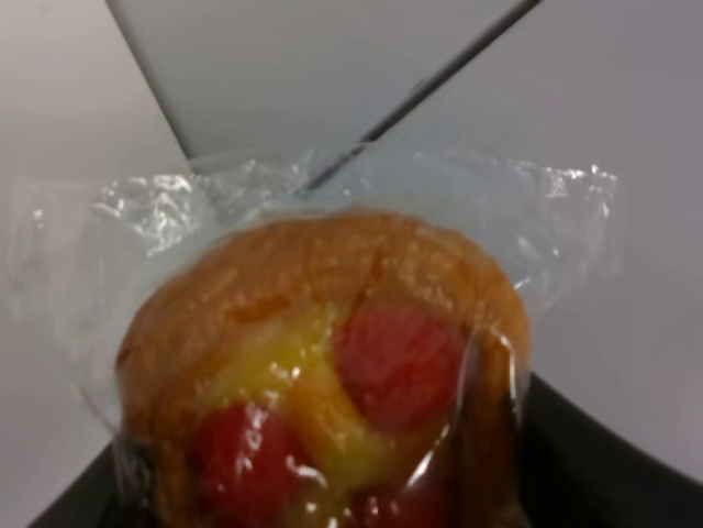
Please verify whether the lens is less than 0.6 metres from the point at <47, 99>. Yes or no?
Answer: Yes.
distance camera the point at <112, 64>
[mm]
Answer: Around 275 millimetres.
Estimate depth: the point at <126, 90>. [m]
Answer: Around 0.276 metres.
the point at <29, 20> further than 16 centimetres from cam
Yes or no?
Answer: Yes.
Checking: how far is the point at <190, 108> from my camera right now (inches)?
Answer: Around 12.0 inches.
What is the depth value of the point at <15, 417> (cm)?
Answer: Around 21.0 centimetres.
